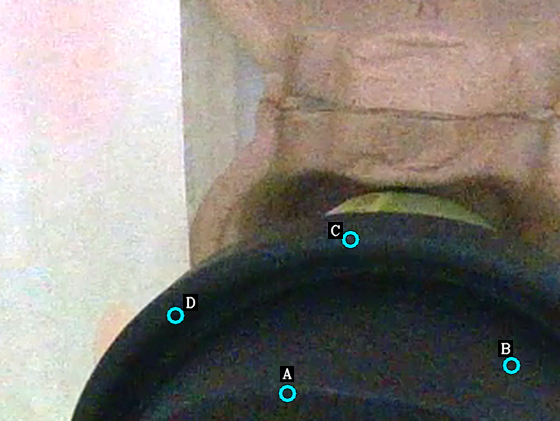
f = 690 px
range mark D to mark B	3.9 cm
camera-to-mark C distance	8.0 cm
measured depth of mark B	7.1 cm
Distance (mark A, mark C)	2.1 cm
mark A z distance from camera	6.6 cm
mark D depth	8.4 cm
